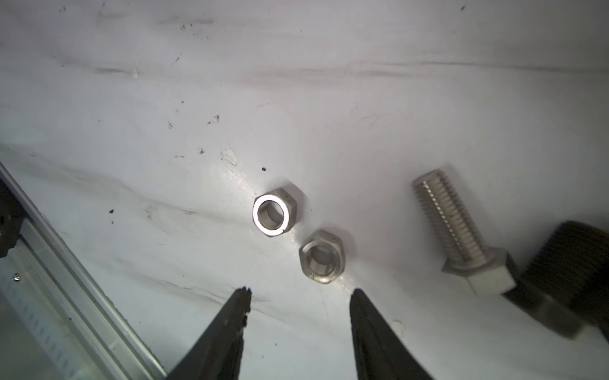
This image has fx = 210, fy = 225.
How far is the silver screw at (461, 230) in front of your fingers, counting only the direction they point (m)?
0.010 metres
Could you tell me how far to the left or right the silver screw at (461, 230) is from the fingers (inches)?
2.8 inches to the right
